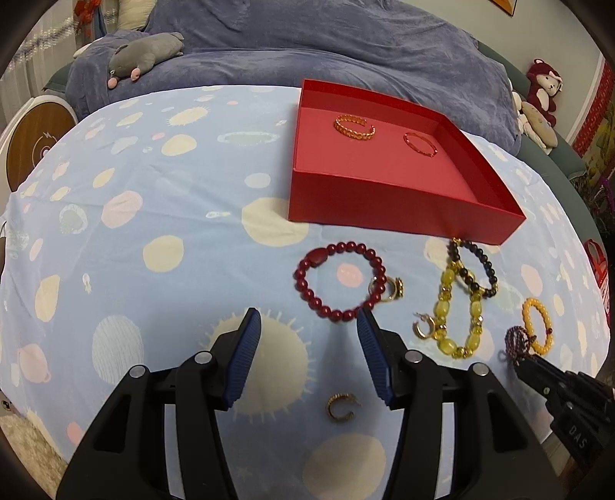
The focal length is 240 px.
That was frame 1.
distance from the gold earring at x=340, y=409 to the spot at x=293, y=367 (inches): 1.5
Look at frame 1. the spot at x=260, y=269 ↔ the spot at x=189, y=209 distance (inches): 3.3
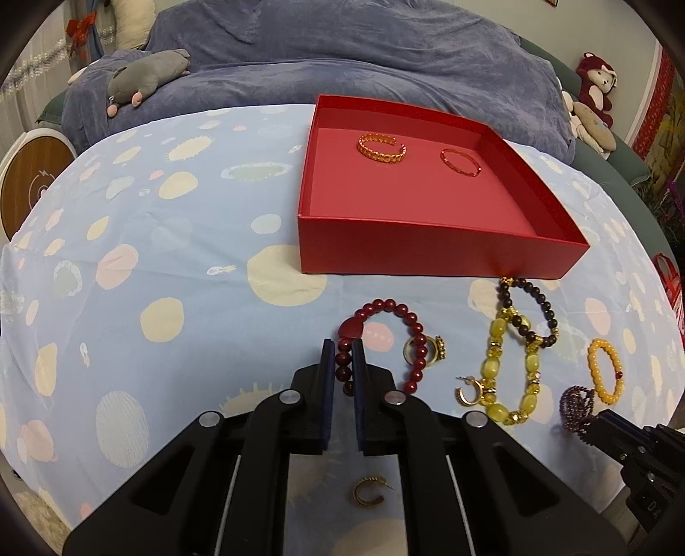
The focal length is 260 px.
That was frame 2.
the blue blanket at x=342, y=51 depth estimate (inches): 32.4
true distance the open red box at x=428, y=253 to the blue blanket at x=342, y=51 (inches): 46.0
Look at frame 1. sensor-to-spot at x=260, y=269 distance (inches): 6.2
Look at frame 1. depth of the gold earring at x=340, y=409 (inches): 4.4
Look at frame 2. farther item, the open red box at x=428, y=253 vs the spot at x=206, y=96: spot at x=206, y=96
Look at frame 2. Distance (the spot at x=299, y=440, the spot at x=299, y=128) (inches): 13.5
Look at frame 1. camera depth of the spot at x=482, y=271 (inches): 7.2
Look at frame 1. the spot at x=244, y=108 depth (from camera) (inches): 11.8
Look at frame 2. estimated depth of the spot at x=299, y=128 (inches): 12.0
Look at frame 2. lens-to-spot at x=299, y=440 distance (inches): 2.5
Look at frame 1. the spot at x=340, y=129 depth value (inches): 10.9
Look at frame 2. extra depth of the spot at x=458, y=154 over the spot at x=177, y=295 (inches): 6.0
